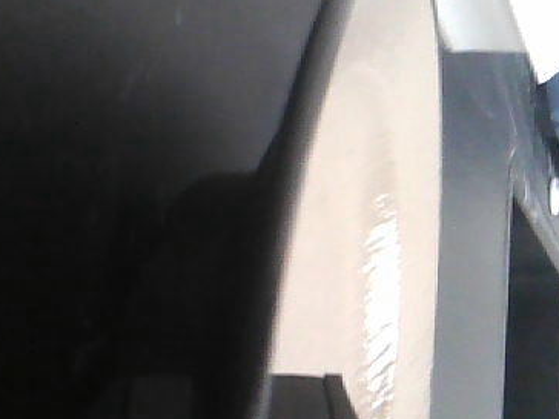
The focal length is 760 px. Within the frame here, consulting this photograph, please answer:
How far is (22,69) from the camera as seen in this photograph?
147 millimetres

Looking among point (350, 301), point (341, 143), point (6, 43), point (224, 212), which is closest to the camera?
point (6, 43)

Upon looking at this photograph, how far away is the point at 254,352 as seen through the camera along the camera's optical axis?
0.290 feet

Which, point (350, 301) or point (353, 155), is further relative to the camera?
point (350, 301)

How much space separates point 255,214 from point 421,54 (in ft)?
0.47

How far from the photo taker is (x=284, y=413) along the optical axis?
0.09 metres

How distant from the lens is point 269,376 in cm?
8.9

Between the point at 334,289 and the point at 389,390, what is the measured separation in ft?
0.22

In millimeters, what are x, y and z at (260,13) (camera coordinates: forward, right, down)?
(238, -6, -61)

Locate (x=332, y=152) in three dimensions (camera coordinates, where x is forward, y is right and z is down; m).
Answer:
(0.198, 0.014, -0.015)

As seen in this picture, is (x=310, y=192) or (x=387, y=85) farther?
(x=387, y=85)

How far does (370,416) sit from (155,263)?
120mm

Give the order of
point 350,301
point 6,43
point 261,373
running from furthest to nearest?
point 350,301, point 6,43, point 261,373

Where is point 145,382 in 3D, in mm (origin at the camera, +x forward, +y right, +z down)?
(97, -17, 23)

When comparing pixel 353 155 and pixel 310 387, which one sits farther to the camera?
pixel 353 155

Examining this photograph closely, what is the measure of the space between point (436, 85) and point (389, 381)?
0.10 m

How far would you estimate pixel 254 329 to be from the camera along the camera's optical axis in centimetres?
9.0

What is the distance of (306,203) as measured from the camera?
0.628 feet

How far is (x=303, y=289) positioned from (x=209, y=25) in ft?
0.25

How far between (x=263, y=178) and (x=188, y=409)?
1.33 inches

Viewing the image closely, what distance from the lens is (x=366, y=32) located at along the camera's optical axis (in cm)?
17.9

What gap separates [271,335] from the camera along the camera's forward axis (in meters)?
0.09

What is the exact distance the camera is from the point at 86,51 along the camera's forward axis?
0.17 m
